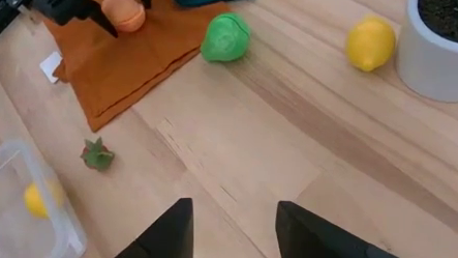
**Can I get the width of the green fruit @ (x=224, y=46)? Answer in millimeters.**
About 49 mm

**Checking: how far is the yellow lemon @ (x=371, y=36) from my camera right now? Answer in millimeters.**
About 302 mm

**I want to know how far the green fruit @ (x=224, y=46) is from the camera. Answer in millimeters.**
About 366 mm

